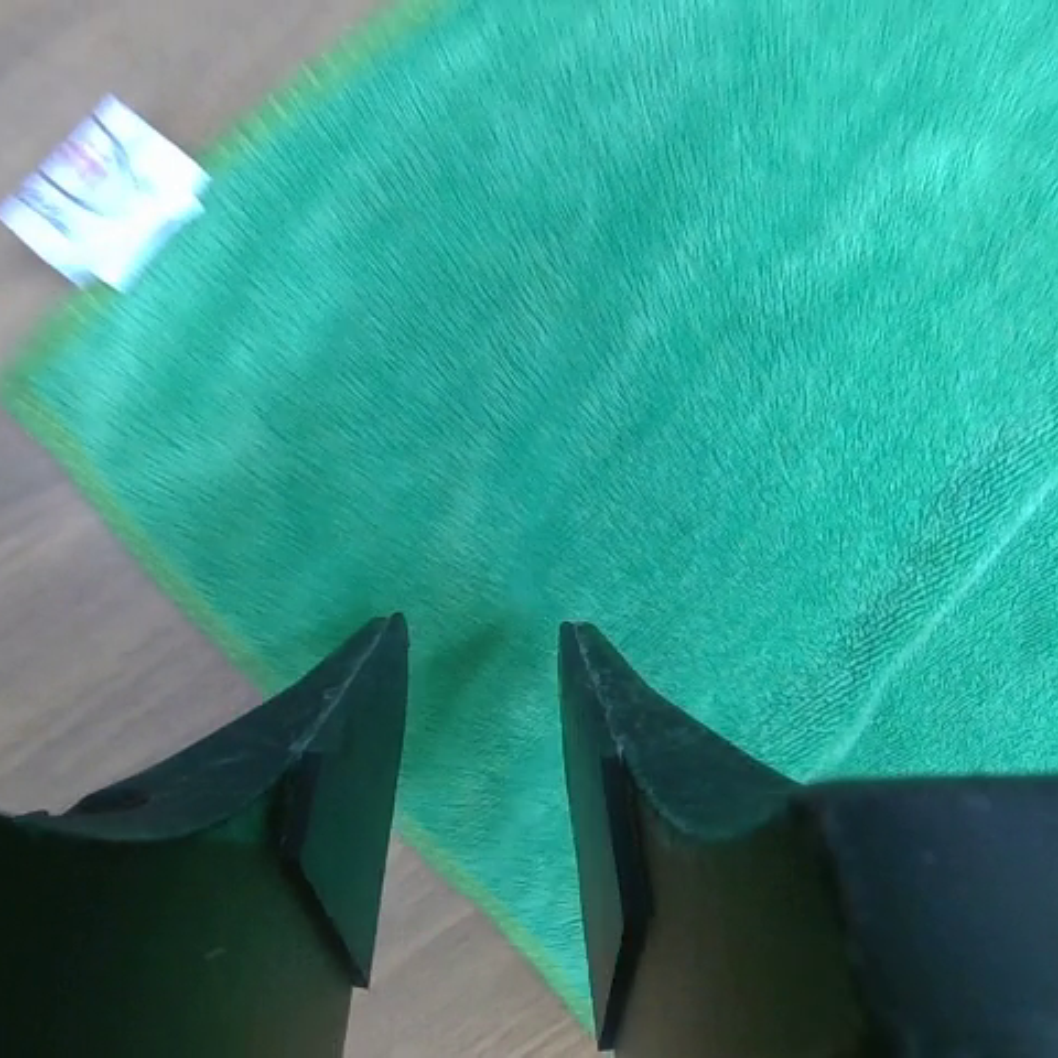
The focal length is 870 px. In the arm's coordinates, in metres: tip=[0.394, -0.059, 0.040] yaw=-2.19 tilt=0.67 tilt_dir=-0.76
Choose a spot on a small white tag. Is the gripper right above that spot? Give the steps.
Small white tag: at (120, 188)
Going straight down, the gripper lands at: (475, 604)
Offset right in the image ≈ -0.056 m
Offset up in the image ≈ 0.074 m
Image right, in the arm's axes = (cos(yaw), sin(yaw)) = (cos(-2.19), sin(-2.19)) = (-0.580, -0.814)
Image up, in the arm's axes = (-sin(yaw), cos(yaw)) = (0.814, -0.580)
Move = offset right × image right + offset up × image up = -0.056 × (-0.580, -0.814) + 0.074 × (0.814, -0.580) = (0.093, 0.003) m
New position = tip + move = (0.394, -0.059) + (0.093, 0.003) = (0.487, -0.056) m
Distance to move = √(0.093² + 0.003²) = 0.093 m
Lined up (within 0.02 m)? 0.093 ≥ 0.02, so no
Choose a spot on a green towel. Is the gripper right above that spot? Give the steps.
Green towel: at (757, 336)
Going straight down, the gripper lands at: (475, 604)
Offset right in the image ≈ 0.054 m
Offset up in the image ≈ 0.051 m
Image right, in the arm's axes = (cos(yaw), sin(yaw)) = (cos(-2.19), sin(-2.19)) = (-0.580, -0.814)
Image up, in the arm's axes = (-sin(yaw), cos(yaw)) = (0.814, -0.580)
Move = offset right × image right + offset up × image up = 0.054 × (-0.580, -0.814) + 0.051 × (0.814, -0.580) = (0.010, -0.074) m
New position = tip + move = (0.394, -0.059) + (0.010, -0.074) = (0.404, -0.133) m
Distance to move = √(0.010² + (-0.074)²) = 0.075 m
Lined up (within 0.02 m)? 0.075 ≥ 0.02, so no
